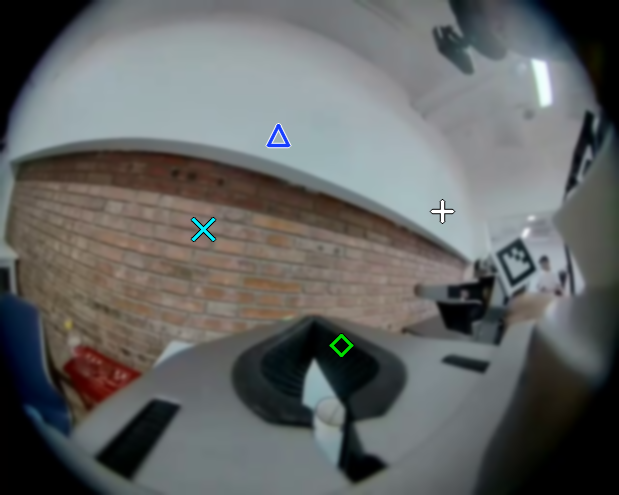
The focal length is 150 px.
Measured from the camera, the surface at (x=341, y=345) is 75mm away.
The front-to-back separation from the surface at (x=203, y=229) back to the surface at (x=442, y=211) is 459mm.
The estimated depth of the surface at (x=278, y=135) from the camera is 415mm.
